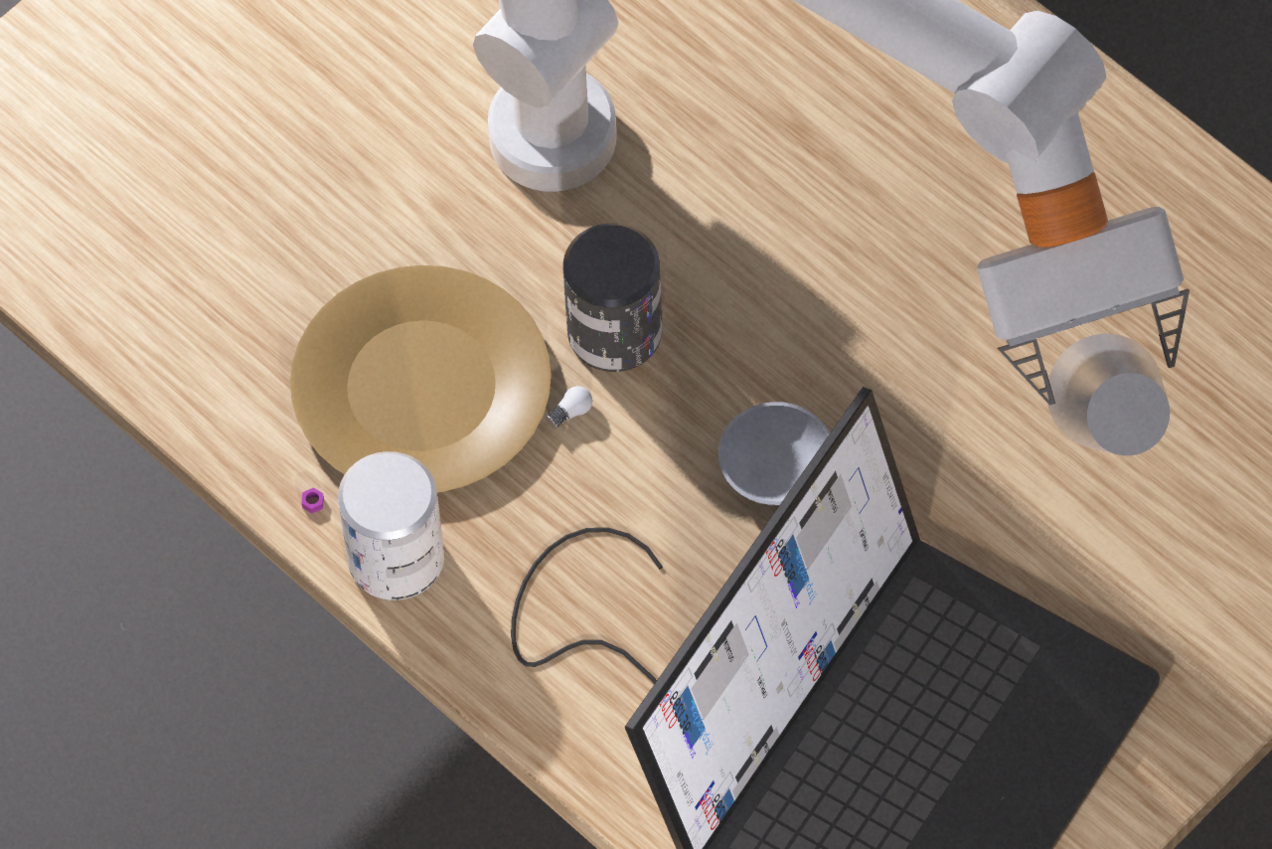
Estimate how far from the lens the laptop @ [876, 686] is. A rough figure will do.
3.9 m
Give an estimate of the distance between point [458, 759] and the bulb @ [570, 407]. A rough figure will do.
0.6 m
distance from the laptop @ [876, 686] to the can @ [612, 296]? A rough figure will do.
0.4 m
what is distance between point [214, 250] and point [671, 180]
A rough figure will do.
0.4 m
